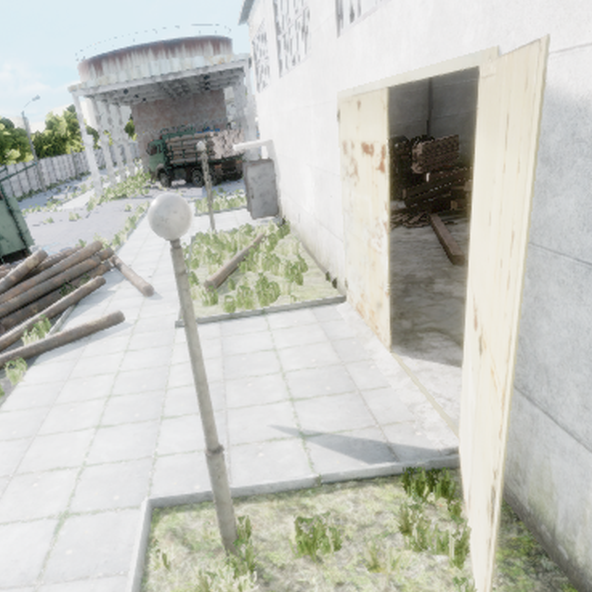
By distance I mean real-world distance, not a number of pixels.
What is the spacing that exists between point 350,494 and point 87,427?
4194mm

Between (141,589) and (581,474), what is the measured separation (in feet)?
12.7

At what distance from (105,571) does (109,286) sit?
1175 centimetres

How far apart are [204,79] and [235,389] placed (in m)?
41.2

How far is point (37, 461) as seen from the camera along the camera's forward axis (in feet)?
21.4

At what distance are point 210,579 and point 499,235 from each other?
3.60 m

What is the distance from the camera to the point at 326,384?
8.09 metres

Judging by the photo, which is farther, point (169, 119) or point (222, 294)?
point (169, 119)

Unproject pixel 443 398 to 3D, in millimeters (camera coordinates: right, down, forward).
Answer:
(1939, 1436, 7228)

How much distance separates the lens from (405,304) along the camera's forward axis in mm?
10885

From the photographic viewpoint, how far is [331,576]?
4.50m

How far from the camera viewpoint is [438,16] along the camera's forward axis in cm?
594

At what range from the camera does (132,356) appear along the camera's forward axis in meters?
9.82

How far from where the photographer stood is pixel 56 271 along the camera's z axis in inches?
574

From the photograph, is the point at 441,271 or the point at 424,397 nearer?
the point at 424,397

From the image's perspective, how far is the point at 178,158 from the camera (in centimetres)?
4045

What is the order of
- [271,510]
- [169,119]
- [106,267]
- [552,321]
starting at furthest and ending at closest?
[169,119] → [106,267] → [271,510] → [552,321]

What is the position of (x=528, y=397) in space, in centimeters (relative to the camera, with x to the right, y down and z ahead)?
(200, 93, 483)

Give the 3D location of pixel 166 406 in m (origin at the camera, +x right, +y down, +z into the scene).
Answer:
(-2.07, 1.76, 7.78)

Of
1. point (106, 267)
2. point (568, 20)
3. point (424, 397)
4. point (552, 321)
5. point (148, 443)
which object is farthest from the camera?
point (106, 267)

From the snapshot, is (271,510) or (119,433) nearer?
(271,510)

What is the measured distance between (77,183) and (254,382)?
6886 cm

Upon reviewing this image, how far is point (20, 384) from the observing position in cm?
905
